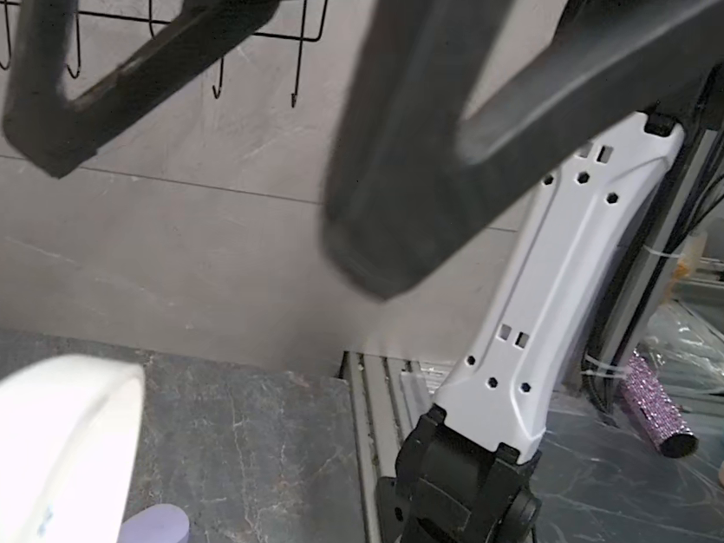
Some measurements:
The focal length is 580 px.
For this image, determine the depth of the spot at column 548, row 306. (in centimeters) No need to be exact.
36 centimeters
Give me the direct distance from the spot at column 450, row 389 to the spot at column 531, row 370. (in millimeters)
49 millimeters
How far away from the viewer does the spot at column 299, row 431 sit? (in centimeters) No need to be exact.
59 centimeters
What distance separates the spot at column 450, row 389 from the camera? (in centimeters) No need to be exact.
39 centimeters
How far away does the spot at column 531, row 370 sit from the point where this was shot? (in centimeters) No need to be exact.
37 centimeters
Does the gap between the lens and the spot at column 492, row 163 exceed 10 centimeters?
no
